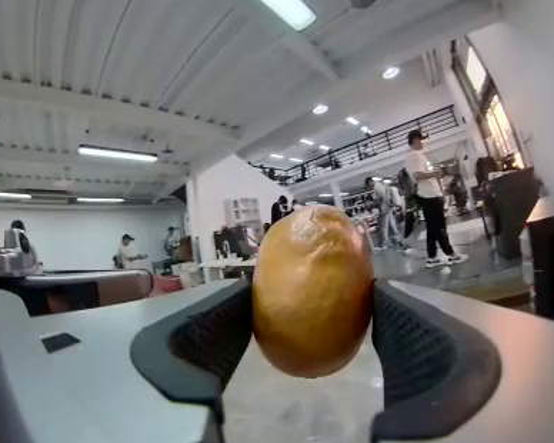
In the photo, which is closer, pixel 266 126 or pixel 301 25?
pixel 301 25

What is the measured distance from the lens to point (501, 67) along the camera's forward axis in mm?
1429

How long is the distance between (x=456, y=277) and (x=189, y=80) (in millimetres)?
3575

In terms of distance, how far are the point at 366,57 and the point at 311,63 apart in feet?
2.353

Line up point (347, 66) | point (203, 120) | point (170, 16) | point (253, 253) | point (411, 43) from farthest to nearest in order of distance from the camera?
point (253, 253) → point (203, 120) → point (347, 66) → point (411, 43) → point (170, 16)

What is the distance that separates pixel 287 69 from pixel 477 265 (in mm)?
3163

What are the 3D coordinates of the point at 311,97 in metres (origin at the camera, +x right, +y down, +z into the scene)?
(0.425, -1.580, 2.457)

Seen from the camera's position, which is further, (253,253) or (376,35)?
(253,253)

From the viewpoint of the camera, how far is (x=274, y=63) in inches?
78.08

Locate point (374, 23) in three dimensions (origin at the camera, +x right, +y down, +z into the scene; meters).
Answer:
(0.963, -1.995, 1.479)

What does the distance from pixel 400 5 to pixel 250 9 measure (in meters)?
1.496

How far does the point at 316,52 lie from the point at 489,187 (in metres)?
2.360

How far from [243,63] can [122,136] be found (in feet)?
7.304

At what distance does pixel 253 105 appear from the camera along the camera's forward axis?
278.7 centimetres

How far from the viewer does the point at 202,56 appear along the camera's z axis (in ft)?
5.545

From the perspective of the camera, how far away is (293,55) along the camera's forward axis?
1.873m

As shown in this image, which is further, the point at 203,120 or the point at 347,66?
the point at 203,120

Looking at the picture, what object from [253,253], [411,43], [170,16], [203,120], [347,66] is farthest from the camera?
[253,253]

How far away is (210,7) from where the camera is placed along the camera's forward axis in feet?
3.787

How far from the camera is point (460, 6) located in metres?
1.047

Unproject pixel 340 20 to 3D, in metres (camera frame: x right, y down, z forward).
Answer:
(0.567, -1.916, 1.462)

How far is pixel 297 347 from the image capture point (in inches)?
3.69

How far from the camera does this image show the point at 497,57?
140.0 centimetres
